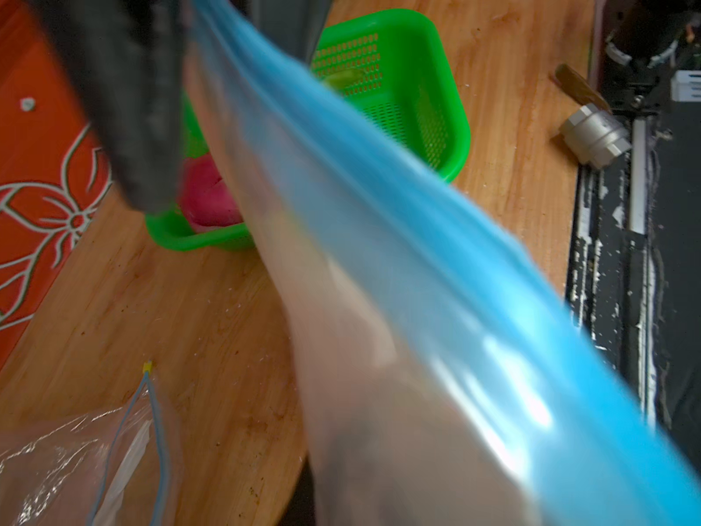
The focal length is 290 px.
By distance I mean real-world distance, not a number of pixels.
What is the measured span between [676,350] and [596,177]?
185 millimetres

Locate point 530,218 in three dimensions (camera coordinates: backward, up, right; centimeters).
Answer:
(-35.2, 5.0, 21.2)

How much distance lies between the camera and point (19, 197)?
420 millimetres

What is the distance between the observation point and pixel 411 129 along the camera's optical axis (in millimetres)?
420

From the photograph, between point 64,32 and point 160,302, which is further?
point 160,302

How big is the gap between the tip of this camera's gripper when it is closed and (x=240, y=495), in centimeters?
30.6

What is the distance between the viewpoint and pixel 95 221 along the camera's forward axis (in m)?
0.492

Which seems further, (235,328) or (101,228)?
(101,228)

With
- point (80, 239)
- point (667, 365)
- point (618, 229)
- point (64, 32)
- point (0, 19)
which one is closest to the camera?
point (64, 32)

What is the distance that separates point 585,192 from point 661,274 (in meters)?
0.106

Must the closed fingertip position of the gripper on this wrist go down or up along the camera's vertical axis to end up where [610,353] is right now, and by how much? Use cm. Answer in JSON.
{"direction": "down", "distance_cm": 3.4}

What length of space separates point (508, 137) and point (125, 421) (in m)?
0.597

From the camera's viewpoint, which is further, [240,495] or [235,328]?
[235,328]

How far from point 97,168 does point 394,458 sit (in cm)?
66.1

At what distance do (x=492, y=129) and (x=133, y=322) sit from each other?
0.558 m

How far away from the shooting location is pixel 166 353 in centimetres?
38.4

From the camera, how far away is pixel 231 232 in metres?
0.326

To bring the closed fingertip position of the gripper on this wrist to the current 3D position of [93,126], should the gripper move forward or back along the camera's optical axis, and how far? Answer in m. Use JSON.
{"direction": "back", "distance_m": 0.039}

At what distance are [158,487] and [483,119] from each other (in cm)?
58.7

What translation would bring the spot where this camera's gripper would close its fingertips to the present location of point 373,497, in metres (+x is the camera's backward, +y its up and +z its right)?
(-0.041, -0.052, 0.013)

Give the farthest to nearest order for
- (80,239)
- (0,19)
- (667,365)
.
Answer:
(80,239)
(0,19)
(667,365)

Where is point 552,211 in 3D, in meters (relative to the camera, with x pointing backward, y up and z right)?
(-0.350, 0.057, 0.236)

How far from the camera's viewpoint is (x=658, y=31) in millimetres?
353

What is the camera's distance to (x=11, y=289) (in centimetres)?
43.2

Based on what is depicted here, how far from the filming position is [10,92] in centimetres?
38.9

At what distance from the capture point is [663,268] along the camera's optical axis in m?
0.308

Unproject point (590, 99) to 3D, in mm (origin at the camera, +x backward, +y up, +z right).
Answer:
(-375, 194, 303)
